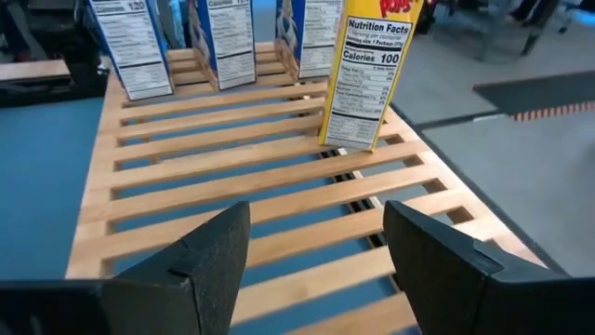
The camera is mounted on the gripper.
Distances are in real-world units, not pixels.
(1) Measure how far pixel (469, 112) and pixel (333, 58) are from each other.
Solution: 2210 mm
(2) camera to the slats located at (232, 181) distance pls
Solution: Estimated at 202 mm.
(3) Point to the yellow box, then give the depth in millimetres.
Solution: (367, 74), 183 mm
